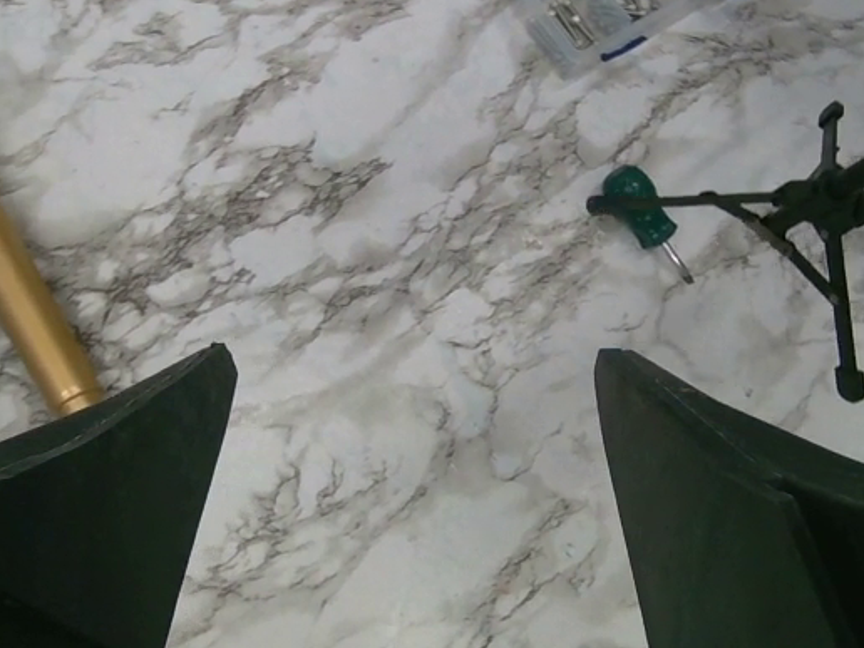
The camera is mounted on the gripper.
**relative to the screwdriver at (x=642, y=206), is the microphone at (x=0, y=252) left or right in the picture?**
left

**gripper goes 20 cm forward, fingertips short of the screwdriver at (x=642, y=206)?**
yep

